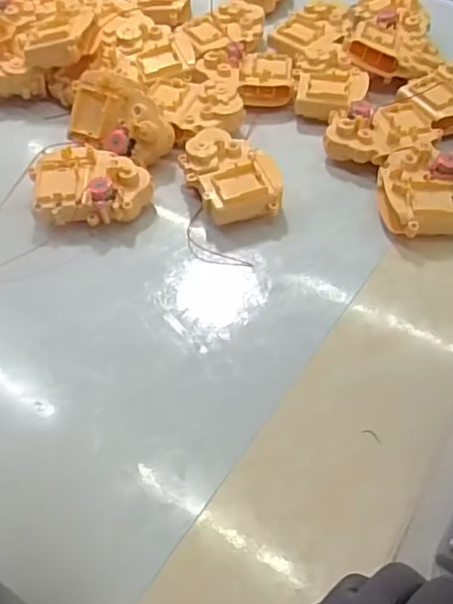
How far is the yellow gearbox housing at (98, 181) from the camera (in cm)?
49.9
